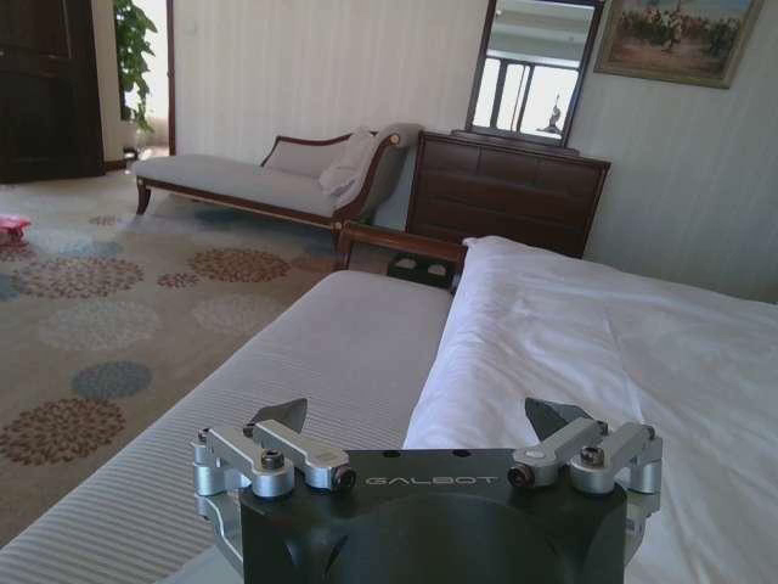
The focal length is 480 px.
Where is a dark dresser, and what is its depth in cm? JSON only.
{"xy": [530, 195], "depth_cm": 297.8}
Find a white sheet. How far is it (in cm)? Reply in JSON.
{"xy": [547, 325], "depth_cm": 105.0}
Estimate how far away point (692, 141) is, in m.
3.079
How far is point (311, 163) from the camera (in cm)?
357.5
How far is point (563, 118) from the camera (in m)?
3.188
